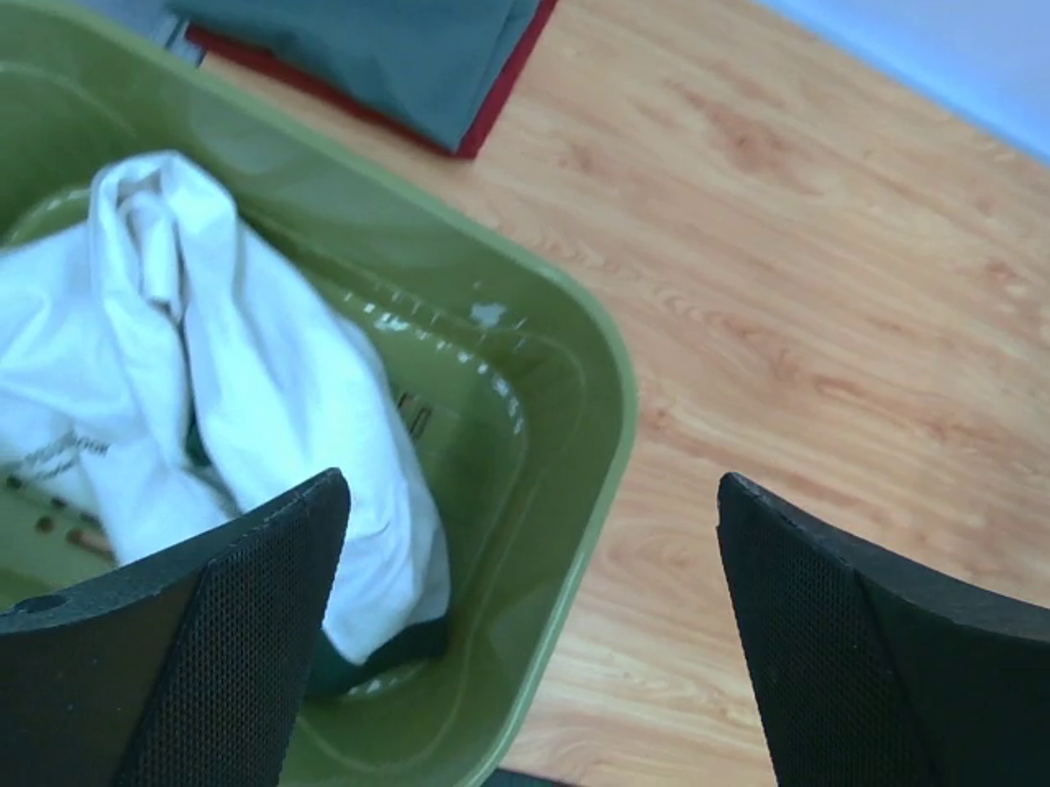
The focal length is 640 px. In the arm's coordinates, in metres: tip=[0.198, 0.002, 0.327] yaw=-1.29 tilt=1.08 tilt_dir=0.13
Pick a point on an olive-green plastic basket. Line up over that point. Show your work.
Olive-green plastic basket: pixel (509, 368)
Going straight down, the gripper lands at: (420, 508)
Gap right in the image ≈ 0.059 m
Gap up in the image ≈ 0.097 m
Image right, in the arm's axes = (cos(yaw), sin(yaw)) = (cos(-1.29), sin(-1.29)) = (0.277, -0.961)
Image up, in the arm's axes = (-sin(yaw), cos(yaw)) = (0.961, 0.277)
Move = gap right × image right + gap up × image up = 0.059 × (0.277, -0.961) + 0.097 × (0.961, 0.277) = (0.110, -0.030) m
New position = tip + move = (0.198, 0.002) + (0.110, -0.030) = (0.308, -0.028) m
Distance to move = √(0.110² + (-0.030)²) = 0.114 m
Already lined up (within 0.02 m)? 0.114 ≥ 0.02, so no
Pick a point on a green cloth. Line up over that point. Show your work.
Green cloth: pixel (420, 61)
Going straight down, the gripper lands at: (420, 508)
Gap right in the image ≈ -0.014 m
Gap up in the image ≈ 0.303 m
Image right, in the arm's axes = (cos(yaw), sin(yaw)) = (cos(-1.29), sin(-1.29)) = (0.277, -0.961)
Image up, in the arm's axes = (-sin(yaw), cos(yaw)) = (0.961, 0.277)
Move = gap right × image right + gap up × image up = -0.014 × (0.277, -0.961) + 0.303 × (0.961, 0.277) = (0.287, 0.097) m
New position = tip + move = (0.198, 0.002) + (0.287, 0.097) = (0.485, 0.099) m
Distance to move = √(0.287² + 0.097²) = 0.303 m
Already lined up (within 0.02 m)? 0.303 ≥ 0.02, so no
